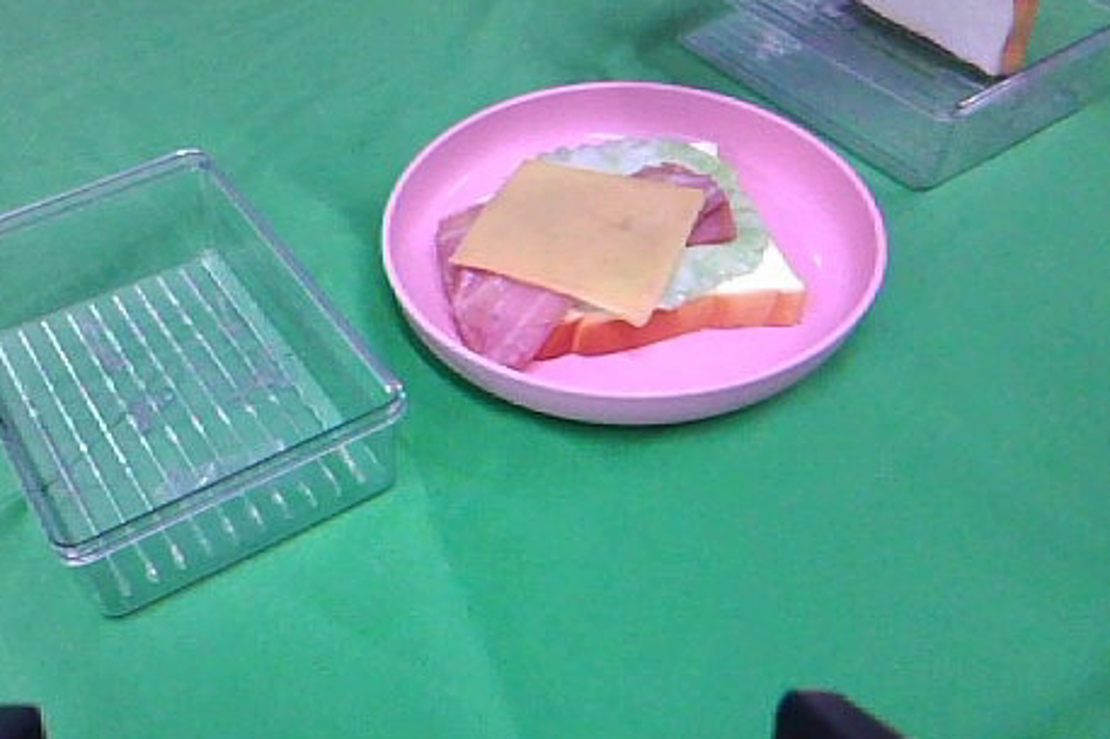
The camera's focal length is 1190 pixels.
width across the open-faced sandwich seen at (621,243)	13.8 centimetres
